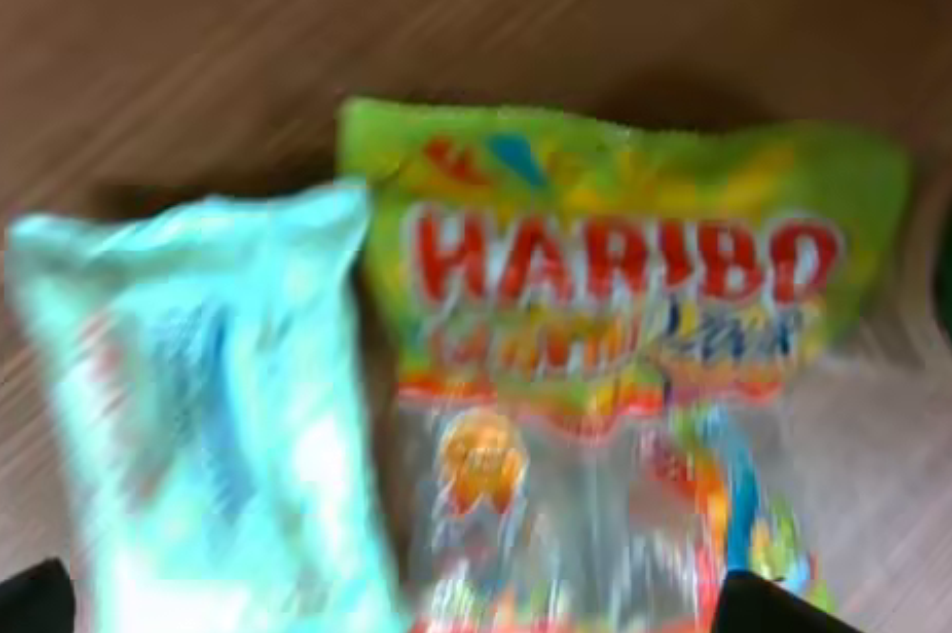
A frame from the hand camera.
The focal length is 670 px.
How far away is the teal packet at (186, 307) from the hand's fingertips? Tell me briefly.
About 8.6 cm straight-line.
